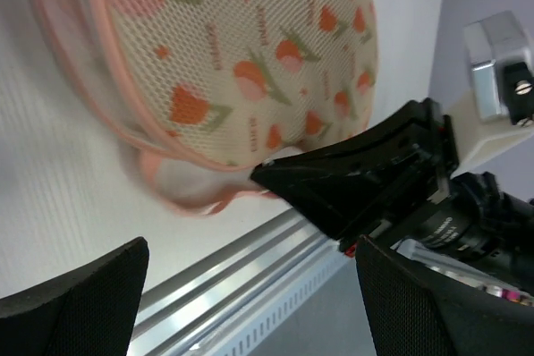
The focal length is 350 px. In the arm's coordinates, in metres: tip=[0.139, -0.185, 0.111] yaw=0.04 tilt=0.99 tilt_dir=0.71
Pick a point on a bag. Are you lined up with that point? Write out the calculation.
Bag: pixel (213, 74)
Where the gripper would land if lowered straight down: (116, 191)
Error right in the image ~ 0.028 m
Error up in the image ~ 0.067 m
Image right, in the arm's axes = (cos(yaw), sin(yaw)) = (cos(0.04), sin(0.04)) = (0.999, 0.040)
Image up, in the arm's axes = (-sin(yaw), cos(yaw)) = (-0.040, 0.999)
Move = error right * image right + error up * image up = 0.028 * (0.999, 0.040) + 0.067 * (-0.040, 0.999) = (0.025, 0.068) m
New position = tip + move = (0.139, -0.185) + (0.025, 0.068) = (0.164, -0.117) m
Length of the move = sqrt(0.025**2 + 0.068**2) = 0.072 m
Lined up (within 0.02 m)? 0.072 >= 0.02, so no
